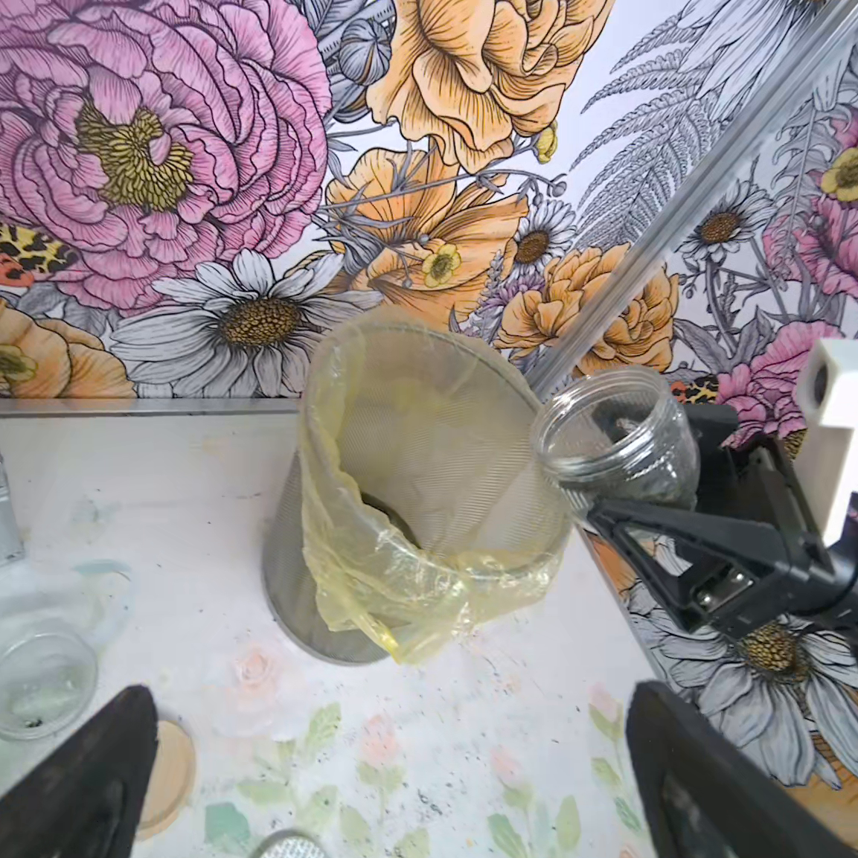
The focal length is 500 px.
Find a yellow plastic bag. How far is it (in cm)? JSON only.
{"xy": [432, 510], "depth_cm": 64.3}
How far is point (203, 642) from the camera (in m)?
0.52
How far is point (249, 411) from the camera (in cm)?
72.0
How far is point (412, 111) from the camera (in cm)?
51.9
